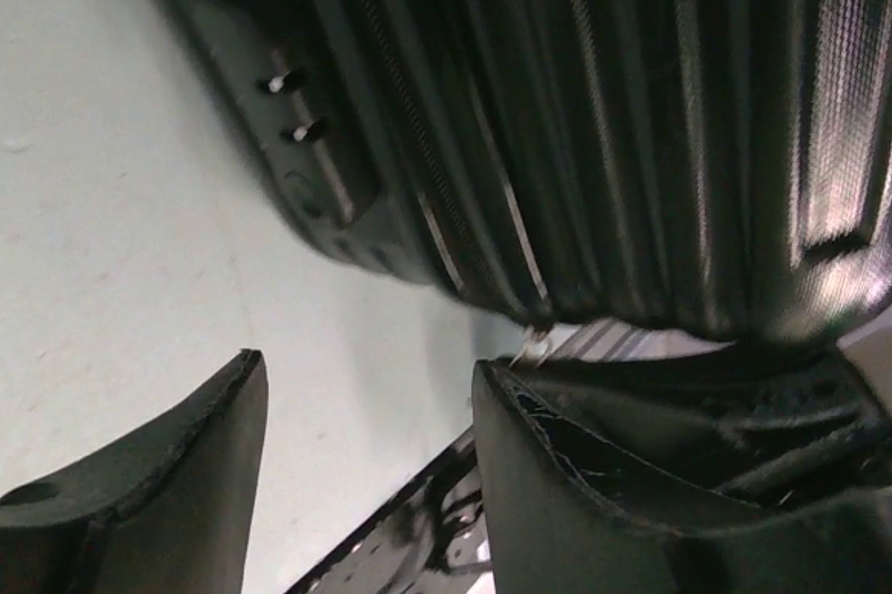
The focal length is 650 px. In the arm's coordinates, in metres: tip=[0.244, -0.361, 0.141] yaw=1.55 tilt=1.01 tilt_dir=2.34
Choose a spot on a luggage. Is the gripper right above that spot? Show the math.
Luggage: pixel (587, 120)
Going straight down, the gripper lands at: (95, 283)
Offset right in the image ~ 0.051 m
Offset up in the image ~ 0.055 m
Image right, in the arm's axes = (cos(yaw), sin(yaw)) = (cos(1.55), sin(1.55)) = (0.021, 1.000)
Image up, in the arm's axes = (-sin(yaw), cos(yaw)) = (-1.000, 0.021)
Move = offset right * image right + offset up * image up = 0.051 * (0.021, 1.000) + 0.055 * (-1.000, 0.021) = (-0.054, 0.052) m
Target = tip + move = (0.244, -0.361) + (-0.054, 0.052) = (0.190, -0.309) m
Distance to move = sqrt((-0.054)**2 + 0.052**2) = 0.075 m
Lined up (within 0.02 m)? 0.075 >= 0.02, so no
